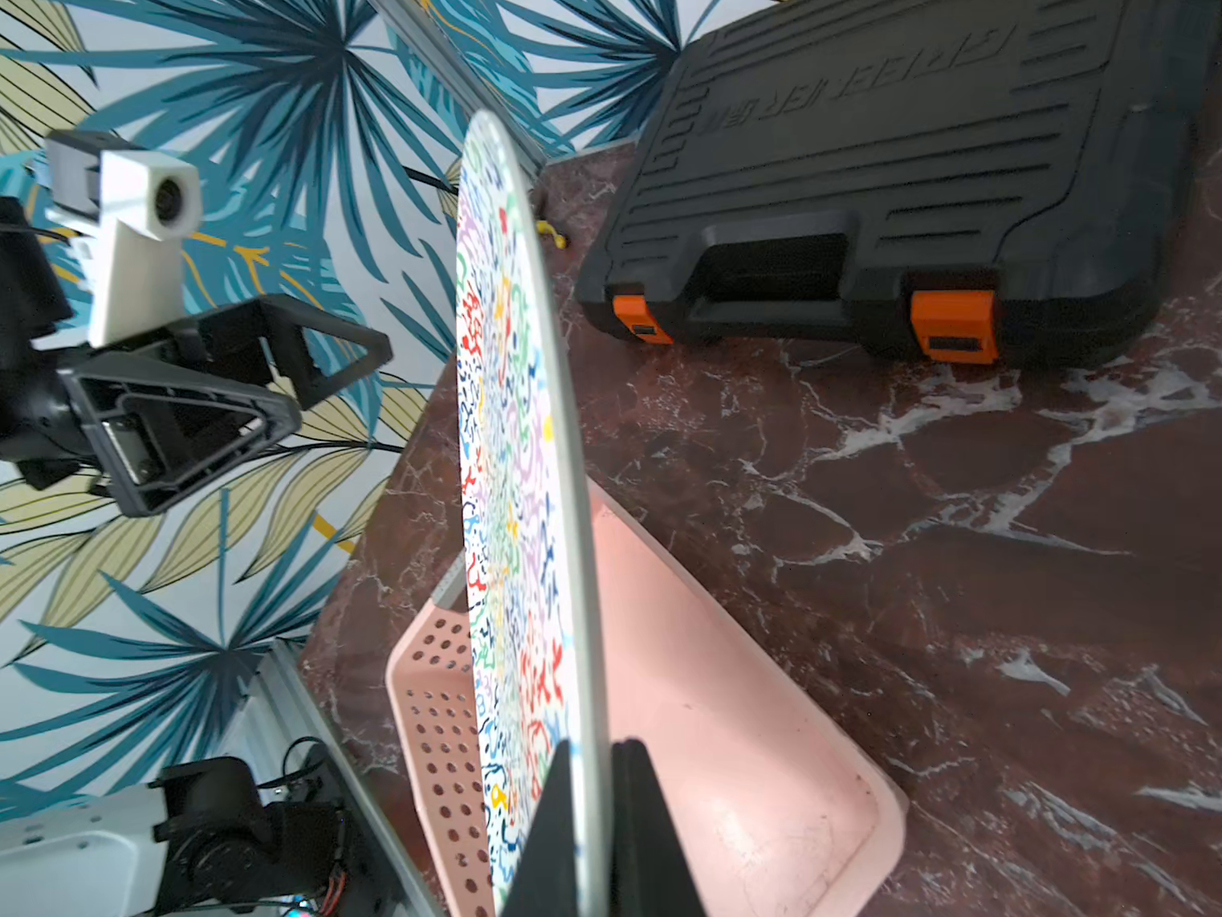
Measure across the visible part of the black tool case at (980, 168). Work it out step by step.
Actual span: about 35.6 cm
Edges: (635, 157), (1188, 175)
Span in pixels = sqrt((1188 - 635)^2 + (175 - 157)^2) = 553 px
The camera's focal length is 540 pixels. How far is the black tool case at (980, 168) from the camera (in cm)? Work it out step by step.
Depth = focal length * actual span / span in pixels = 540 * 35.6 / 553 = 34.8 cm
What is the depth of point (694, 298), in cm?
40.2
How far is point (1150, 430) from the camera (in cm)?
26.0
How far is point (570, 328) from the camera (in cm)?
58.4
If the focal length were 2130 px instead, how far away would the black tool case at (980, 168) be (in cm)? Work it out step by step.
Depth = focal length * actual span / span in pixels = 2130 * 35.6 / 553 = 137.1 cm
